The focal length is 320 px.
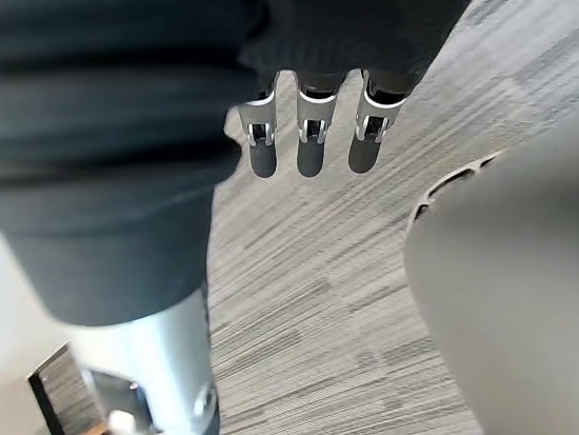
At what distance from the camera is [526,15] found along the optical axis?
0.486m

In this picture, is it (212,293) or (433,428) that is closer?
(433,428)

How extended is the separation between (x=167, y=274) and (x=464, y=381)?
0.117 m

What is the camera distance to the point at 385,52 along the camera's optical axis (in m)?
0.075

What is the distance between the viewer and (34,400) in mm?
1100

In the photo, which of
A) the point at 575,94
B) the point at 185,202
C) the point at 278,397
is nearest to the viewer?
the point at 185,202

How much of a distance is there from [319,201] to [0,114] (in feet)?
2.002

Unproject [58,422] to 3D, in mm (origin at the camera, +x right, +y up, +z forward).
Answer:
(-847, -753, 1097)

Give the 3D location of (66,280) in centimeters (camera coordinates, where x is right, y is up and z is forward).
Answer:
(-4.3, -1.2, 5.9)

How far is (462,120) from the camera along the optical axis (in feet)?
1.737

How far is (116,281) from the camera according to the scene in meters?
0.061

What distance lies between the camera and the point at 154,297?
0.215 feet

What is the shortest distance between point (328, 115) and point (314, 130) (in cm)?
1.0

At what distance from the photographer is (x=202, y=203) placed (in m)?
0.064

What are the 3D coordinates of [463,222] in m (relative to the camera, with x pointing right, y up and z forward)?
(0.063, -0.002, 0.117)

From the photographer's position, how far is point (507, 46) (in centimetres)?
49.9

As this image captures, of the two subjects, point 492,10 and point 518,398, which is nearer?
point 518,398

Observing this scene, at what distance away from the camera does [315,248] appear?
0.655 metres

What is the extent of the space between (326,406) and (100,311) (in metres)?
0.724

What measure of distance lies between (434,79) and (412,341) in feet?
1.506

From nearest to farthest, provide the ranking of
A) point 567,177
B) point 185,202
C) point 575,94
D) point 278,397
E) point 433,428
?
1. point 185,202
2. point 567,177
3. point 575,94
4. point 433,428
5. point 278,397

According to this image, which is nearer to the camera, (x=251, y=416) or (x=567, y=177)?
(x=567, y=177)

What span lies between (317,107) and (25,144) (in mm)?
112
